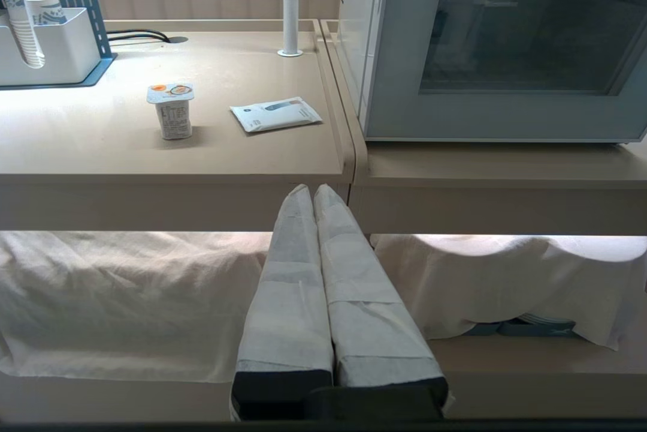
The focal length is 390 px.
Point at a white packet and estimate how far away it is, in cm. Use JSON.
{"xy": [287, 113], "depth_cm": 61.8}
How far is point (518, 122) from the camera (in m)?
0.517
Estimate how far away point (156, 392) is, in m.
0.863
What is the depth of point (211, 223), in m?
0.546
